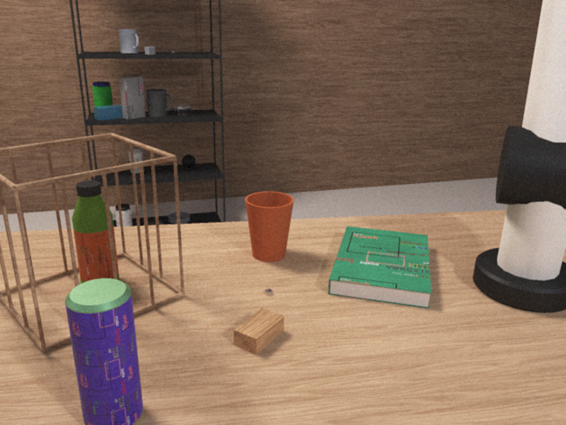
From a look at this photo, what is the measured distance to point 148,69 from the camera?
252.6 cm

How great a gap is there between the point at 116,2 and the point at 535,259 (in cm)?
232.5

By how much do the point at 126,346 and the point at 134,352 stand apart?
0.69 inches

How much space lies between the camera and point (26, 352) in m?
0.554

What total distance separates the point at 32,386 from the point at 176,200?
255 millimetres

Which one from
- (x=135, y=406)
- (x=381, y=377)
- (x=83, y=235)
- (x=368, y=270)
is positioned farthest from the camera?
(x=368, y=270)

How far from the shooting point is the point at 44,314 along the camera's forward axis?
0.625 metres

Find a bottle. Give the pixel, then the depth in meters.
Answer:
(93, 234), 0.649 meters

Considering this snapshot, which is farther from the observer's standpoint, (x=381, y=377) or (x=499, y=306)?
(x=499, y=306)

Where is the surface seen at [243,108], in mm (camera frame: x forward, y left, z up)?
(2735, 216, 570)

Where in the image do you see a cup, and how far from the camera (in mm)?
[269, 224], 743 mm

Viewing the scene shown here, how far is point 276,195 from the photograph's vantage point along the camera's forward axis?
79.7 centimetres

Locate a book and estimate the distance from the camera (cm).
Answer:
[383, 267], 71.4 cm

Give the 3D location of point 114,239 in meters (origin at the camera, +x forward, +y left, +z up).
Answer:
(0.680, 0.231, -0.037)

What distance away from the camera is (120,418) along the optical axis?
0.441 m

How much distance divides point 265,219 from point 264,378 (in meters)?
0.272

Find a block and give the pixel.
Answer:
(259, 331)

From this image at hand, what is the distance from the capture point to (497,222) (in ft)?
3.124

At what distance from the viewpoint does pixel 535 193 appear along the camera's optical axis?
620 mm

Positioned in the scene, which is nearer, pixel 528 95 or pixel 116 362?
pixel 116 362

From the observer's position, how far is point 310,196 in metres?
2.940
